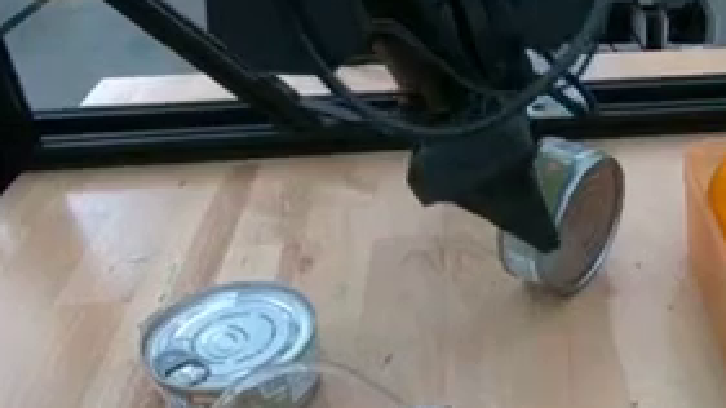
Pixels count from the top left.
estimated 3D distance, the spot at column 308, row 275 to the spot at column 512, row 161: 7 in
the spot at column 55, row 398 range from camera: 18 in
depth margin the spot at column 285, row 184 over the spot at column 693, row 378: 10 in
